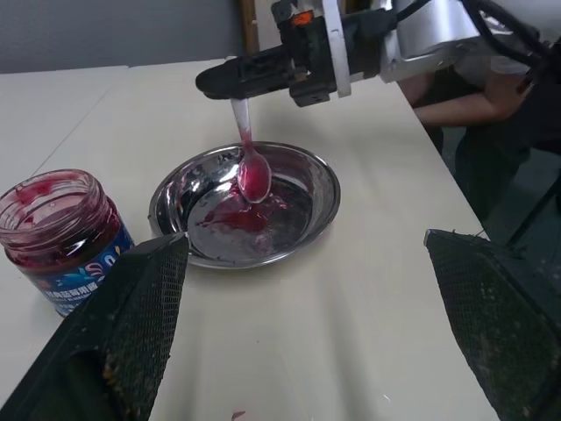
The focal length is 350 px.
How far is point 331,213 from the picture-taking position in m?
0.229

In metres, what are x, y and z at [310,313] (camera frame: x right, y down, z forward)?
(0.018, 0.058, 0.201)

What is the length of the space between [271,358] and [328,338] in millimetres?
33

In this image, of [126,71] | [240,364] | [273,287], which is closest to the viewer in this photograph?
[240,364]

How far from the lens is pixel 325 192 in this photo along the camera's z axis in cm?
25.4

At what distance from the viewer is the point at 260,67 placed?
0.823 ft

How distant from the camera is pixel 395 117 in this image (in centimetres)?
36.8

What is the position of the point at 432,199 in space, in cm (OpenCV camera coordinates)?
(11.8, -1.1, 26.7)

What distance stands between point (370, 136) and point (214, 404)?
272mm

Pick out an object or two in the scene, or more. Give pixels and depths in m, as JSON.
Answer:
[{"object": "spoon", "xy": [252, 171], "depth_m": 0.265}]

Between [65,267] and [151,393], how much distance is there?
128mm

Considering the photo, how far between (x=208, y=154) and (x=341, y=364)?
19.0cm

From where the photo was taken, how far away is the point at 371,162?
0.307m

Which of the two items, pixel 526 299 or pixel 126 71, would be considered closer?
pixel 526 299

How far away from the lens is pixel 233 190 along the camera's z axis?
0.927 feet

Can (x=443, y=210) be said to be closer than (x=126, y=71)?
Yes

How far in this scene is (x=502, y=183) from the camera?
0.898 m

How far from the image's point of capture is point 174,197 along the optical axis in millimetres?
266
